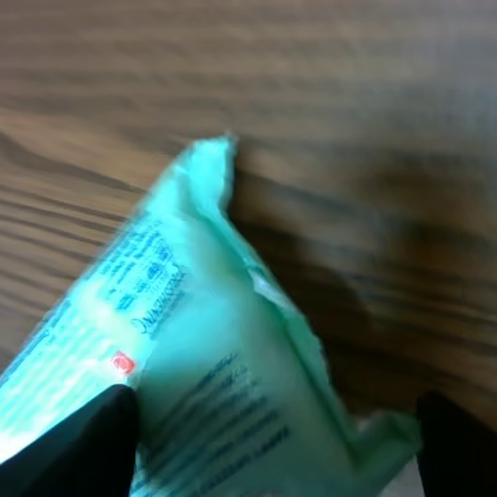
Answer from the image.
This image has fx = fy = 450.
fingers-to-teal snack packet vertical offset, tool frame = 21 mm up.
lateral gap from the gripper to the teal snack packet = 11 mm to the left.
